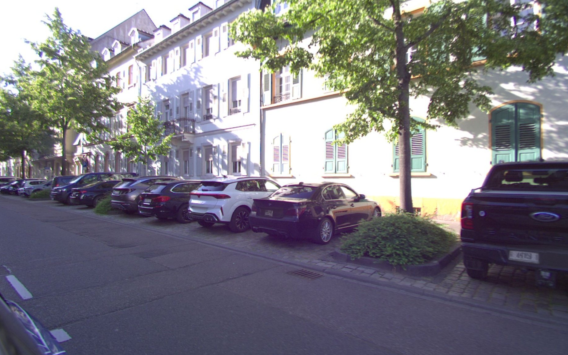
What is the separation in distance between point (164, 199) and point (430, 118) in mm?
8275

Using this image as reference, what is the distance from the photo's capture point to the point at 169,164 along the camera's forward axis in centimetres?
2250

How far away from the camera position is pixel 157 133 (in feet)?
49.4

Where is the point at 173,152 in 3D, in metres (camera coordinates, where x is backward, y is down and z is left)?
(-22.20, -1.75, 8.08)

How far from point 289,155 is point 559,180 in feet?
37.0

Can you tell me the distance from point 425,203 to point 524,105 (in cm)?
412

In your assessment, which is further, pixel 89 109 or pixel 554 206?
pixel 89 109

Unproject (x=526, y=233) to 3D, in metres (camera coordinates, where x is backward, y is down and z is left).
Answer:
(-3.69, 0.65, -2.86)

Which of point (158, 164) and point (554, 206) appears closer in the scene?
point (554, 206)

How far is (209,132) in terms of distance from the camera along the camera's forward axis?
1933 centimetres

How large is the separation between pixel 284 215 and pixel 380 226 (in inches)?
160

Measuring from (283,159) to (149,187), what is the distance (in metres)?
6.94

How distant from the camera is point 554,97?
900cm

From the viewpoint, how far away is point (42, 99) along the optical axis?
25.4 meters

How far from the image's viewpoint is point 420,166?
37.3 feet

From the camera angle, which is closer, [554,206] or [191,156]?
[554,206]

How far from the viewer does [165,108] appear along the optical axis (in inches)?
934

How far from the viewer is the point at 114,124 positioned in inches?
1143

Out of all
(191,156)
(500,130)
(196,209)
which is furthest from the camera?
(191,156)

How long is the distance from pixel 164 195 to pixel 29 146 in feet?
96.0

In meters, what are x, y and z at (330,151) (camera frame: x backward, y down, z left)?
(-13.74, -1.12, -2.05)

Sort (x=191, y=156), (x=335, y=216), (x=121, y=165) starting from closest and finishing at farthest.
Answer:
1. (x=335, y=216)
2. (x=191, y=156)
3. (x=121, y=165)

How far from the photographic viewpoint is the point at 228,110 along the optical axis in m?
18.3
